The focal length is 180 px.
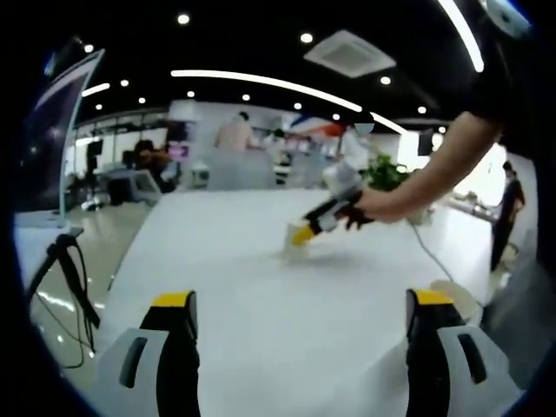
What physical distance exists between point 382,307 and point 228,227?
0.467 m

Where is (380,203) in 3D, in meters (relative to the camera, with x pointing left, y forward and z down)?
(-0.159, 0.331, -0.020)

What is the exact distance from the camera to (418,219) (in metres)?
0.763

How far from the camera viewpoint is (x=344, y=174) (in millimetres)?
342

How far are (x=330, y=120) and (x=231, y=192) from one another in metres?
5.540

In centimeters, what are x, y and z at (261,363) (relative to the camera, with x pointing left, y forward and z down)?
(4.3, 16.1, 17.5)

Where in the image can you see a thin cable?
(436, 260)

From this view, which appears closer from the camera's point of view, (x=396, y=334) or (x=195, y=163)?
(x=396, y=334)

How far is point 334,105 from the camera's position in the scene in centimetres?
528.5

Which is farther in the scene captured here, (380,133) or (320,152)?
(380,133)

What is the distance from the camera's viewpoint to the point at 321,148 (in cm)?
471.2

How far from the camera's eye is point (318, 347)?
193 millimetres

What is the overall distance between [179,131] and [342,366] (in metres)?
3.101

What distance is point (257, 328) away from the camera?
0.704 ft

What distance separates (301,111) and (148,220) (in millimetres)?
5575

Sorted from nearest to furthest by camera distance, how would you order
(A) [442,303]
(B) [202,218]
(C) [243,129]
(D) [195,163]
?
(A) [442,303], (B) [202,218], (C) [243,129], (D) [195,163]

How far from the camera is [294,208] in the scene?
0.829 m

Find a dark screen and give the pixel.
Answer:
[52,130]

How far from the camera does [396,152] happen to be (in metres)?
5.086
